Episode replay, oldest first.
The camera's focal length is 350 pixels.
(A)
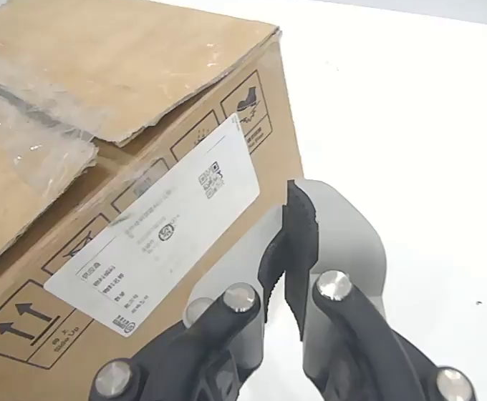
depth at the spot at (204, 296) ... 3.6 inches
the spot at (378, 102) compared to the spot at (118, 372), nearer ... the spot at (118, 372)
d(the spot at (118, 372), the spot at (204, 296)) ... 1.0 inches
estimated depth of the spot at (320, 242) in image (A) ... 4.0 inches
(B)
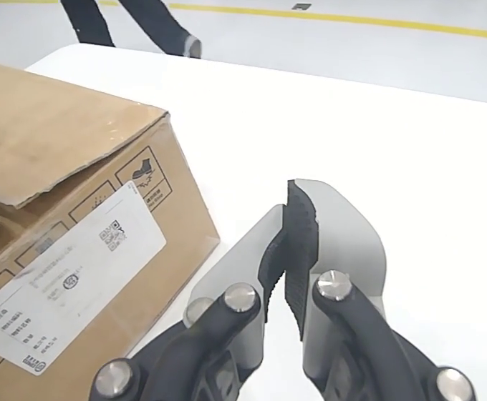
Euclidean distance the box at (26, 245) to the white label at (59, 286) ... 1.6 inches
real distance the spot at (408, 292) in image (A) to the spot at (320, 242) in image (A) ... 7.5 inches
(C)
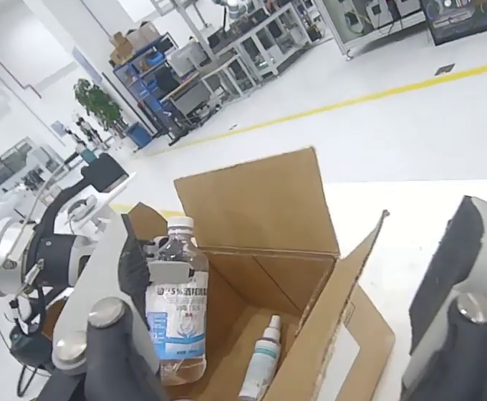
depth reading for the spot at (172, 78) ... 240.0 inches
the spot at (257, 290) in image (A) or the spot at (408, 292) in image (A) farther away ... the spot at (408, 292) in image (A)
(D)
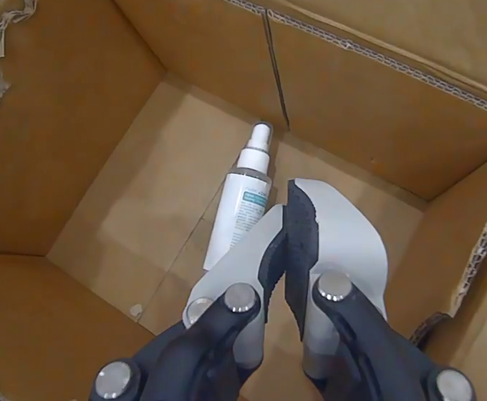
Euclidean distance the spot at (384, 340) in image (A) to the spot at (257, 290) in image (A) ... 1.4 inches
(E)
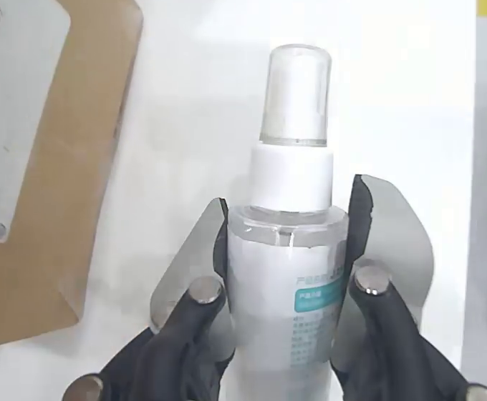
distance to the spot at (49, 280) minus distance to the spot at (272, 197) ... 4.4 inches
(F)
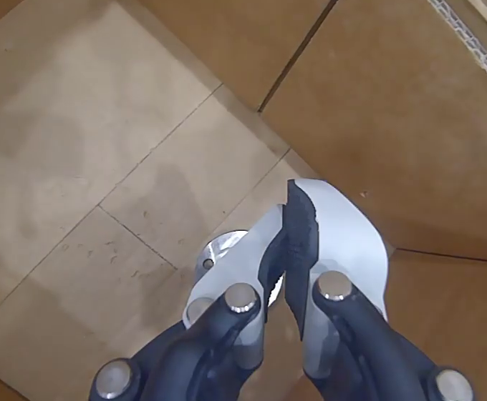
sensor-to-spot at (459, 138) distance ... 4.5 inches
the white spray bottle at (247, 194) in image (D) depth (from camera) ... 11.2 inches
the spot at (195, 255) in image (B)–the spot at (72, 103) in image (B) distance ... 6.6 inches
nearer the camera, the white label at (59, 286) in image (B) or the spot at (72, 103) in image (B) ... the white label at (59, 286) in image (B)
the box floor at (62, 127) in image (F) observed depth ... 8.5 inches
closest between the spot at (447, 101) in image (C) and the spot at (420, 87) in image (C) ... the spot at (447, 101) in image (C)
